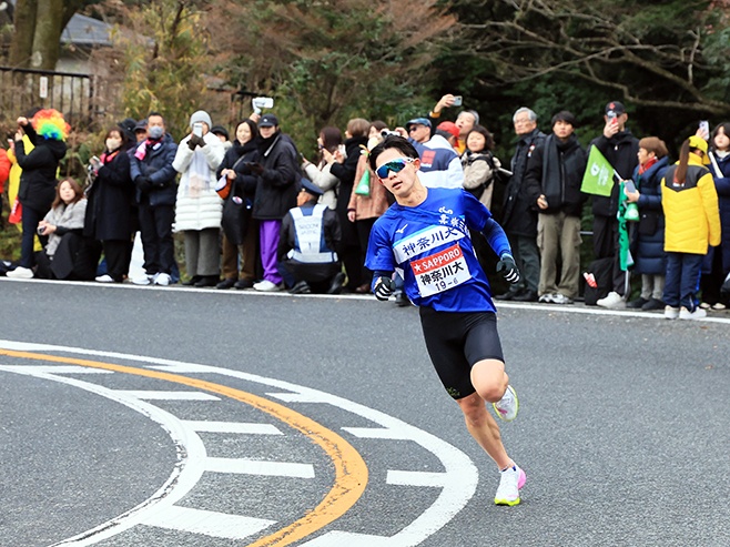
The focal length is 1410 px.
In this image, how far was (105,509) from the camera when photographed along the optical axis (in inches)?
270

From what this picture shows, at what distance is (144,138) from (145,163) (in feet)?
3.20

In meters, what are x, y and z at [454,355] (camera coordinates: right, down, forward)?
(0.46, 0.43, 7.29)

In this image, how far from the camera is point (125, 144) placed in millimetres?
17859

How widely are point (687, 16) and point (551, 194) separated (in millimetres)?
9607

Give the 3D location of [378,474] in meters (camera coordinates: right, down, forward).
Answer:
(0.08, 1.10, 7.73)

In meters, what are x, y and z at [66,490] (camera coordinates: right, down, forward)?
(-1.54, 1.12, 7.25)

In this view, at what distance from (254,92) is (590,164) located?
11639 mm

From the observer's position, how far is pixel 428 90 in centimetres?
2722

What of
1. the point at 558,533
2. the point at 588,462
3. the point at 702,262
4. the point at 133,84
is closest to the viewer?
the point at 558,533

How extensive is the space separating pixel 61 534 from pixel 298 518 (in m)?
1.11

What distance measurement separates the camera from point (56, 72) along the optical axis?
24219mm

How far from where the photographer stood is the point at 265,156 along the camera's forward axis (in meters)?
16.7

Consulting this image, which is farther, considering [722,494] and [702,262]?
[702,262]

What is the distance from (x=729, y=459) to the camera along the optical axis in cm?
810

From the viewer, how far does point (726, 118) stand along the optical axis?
25.7 meters

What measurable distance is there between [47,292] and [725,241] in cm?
763

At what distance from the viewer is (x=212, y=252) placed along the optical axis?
676 inches

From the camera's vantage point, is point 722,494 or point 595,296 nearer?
point 722,494

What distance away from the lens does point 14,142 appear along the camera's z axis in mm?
18531

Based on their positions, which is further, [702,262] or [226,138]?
[226,138]

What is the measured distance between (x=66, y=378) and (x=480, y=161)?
20.5ft

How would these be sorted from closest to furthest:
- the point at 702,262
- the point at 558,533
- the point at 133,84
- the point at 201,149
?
the point at 558,533
the point at 702,262
the point at 201,149
the point at 133,84
